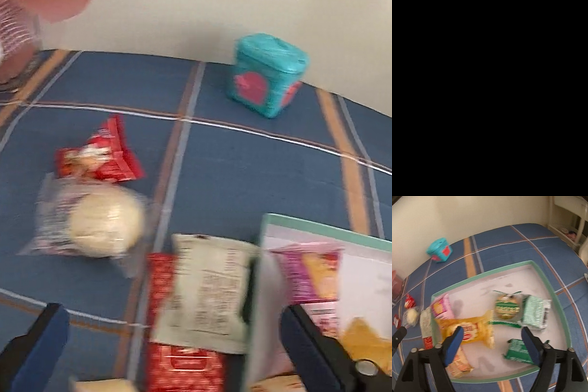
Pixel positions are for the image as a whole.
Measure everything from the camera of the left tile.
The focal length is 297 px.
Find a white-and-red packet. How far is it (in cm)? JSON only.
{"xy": [203, 296], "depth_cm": 19.7}
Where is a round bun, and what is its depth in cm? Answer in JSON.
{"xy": [104, 221], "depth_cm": 20.3}
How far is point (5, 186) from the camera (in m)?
0.26
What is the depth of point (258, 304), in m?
0.20
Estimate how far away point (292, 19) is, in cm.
32.6
